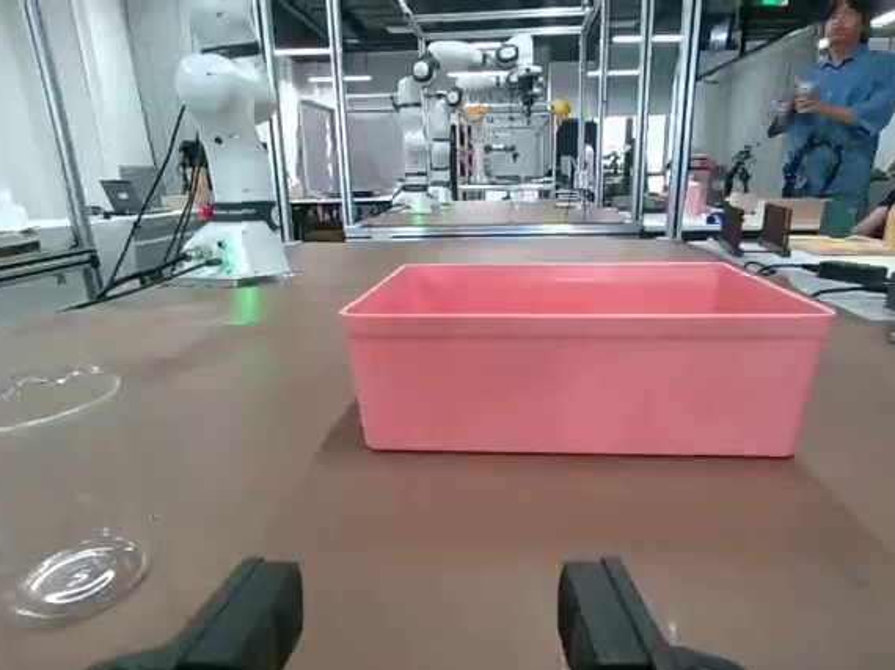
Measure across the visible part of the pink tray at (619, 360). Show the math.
Real size ≈ 30.1 cm
Edge pixels: (350, 354), (816, 361)
Size in pixels = √((816 − 350)² + (361 − 354)²) = 466 px
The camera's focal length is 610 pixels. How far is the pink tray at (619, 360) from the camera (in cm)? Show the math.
Distance from the camera = focal length × real size / size in pixels = 610 × 30.1 / 466 = 39.4 cm
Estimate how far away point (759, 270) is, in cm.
118.2
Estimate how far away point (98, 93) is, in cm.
477.8
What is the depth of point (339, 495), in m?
0.378
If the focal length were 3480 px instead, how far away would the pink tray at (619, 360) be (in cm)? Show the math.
Distance from the camera = focal length × real size / size in pixels = 3480 × 30.1 / 466 = 224.8 cm
